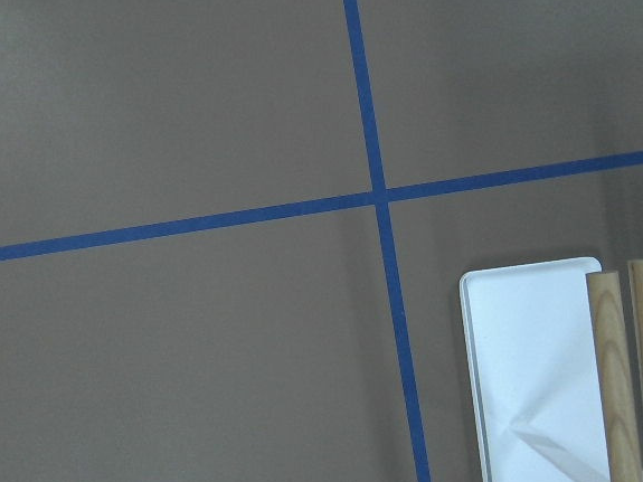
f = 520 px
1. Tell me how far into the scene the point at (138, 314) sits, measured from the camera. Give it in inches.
Close to 15.3in.
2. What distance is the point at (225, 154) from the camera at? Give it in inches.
Roughly 15.5in.
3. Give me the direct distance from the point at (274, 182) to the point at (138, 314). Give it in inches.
~5.6in
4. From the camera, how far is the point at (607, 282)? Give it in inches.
That's 10.0in.
